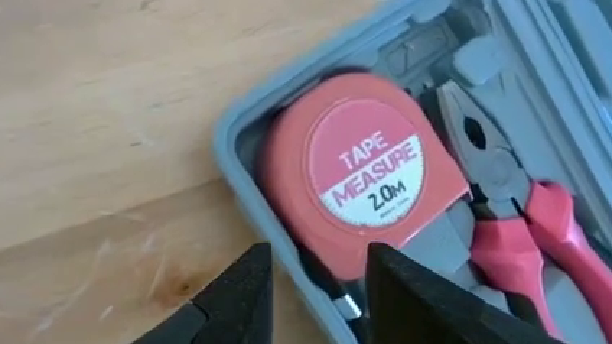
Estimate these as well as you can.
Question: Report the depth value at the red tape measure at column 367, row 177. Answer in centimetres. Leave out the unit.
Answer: 15.1

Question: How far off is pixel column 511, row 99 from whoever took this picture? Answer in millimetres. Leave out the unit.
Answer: 194

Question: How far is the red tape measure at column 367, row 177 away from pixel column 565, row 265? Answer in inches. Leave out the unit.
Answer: 4.0

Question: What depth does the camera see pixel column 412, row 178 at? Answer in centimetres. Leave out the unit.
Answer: 15.7

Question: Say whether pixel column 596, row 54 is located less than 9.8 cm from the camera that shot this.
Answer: nope

